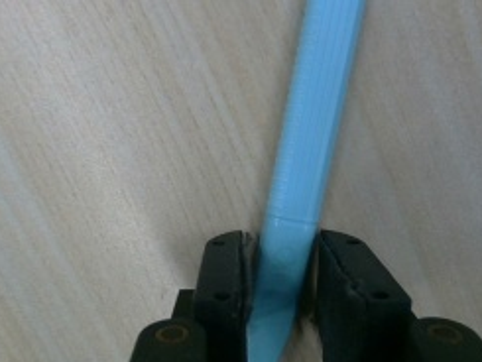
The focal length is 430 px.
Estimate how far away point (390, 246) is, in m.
0.11
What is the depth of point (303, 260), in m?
0.09
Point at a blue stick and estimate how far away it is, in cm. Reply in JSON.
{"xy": [313, 119], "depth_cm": 9.6}
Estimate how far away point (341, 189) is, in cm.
10.5
